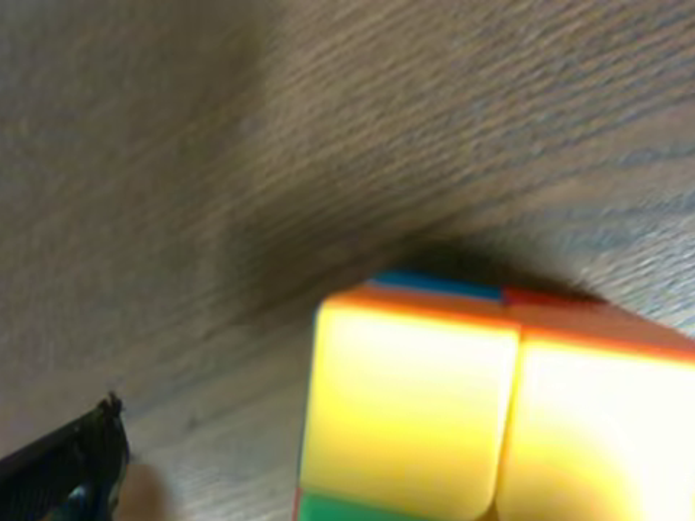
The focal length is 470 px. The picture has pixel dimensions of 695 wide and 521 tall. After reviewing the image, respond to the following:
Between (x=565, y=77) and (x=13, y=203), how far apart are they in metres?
0.144

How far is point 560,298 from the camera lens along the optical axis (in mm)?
95

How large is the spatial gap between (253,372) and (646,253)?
92mm

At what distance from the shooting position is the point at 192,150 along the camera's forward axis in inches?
4.62

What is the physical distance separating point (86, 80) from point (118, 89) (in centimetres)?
1.0

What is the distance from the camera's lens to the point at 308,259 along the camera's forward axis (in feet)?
0.366

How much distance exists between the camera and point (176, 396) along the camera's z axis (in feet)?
0.400

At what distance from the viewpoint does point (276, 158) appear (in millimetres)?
112

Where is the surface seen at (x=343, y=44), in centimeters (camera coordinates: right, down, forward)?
(-0.1, -4.9, 10.7)

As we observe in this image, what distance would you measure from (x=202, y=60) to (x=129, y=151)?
1.18 inches

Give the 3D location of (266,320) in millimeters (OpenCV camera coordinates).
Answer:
(-20, 14, 115)

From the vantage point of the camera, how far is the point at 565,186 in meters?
0.097

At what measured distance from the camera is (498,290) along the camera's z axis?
0.315 feet

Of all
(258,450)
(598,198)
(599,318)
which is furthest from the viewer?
(258,450)

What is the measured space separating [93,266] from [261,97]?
64 mm

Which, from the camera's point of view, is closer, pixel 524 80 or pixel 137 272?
pixel 524 80

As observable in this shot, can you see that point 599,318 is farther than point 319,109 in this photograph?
No

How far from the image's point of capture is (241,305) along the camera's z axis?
0.381 feet

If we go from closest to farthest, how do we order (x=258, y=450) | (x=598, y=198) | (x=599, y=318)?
(x=599, y=318) < (x=598, y=198) < (x=258, y=450)

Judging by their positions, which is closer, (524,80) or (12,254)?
(524,80)

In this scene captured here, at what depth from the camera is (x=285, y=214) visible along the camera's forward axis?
0.112 metres

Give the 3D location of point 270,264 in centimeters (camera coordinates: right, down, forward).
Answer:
(-1.8, 0.1, 11.4)

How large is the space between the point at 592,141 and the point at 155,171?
102mm
